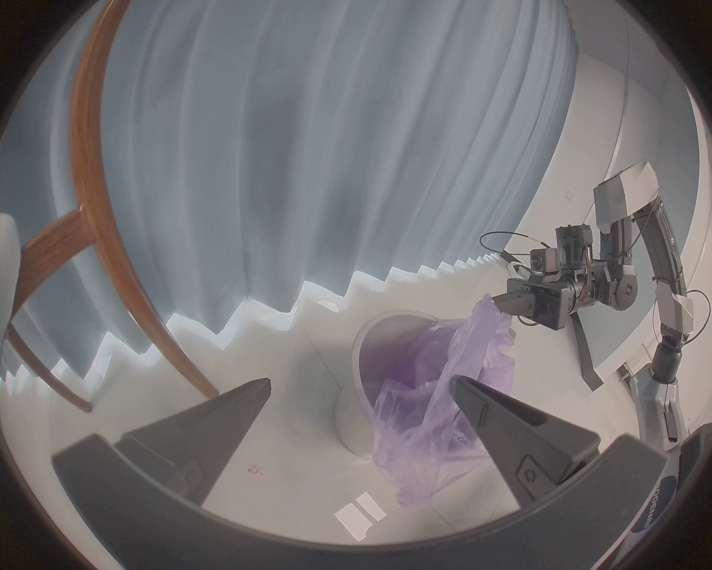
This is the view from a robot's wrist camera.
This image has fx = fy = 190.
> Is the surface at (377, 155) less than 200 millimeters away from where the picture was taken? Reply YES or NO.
NO
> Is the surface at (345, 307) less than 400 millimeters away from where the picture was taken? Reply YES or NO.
NO
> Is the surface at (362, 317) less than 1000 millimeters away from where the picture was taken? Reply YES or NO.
YES
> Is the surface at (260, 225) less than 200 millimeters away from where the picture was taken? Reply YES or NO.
NO
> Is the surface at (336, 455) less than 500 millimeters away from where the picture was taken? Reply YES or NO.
YES
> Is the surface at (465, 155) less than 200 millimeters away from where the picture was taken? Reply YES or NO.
NO
